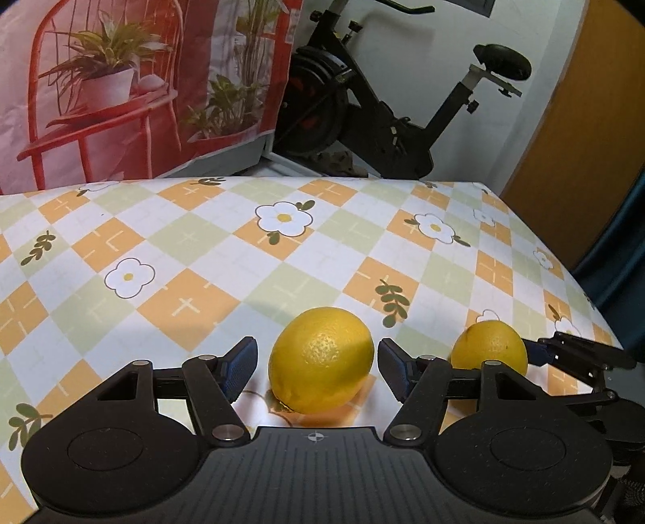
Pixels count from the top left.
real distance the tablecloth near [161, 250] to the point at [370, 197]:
24.7cm
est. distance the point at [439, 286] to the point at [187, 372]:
24.4cm
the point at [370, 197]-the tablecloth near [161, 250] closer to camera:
the tablecloth near [161, 250]
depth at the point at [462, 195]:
44.1cm
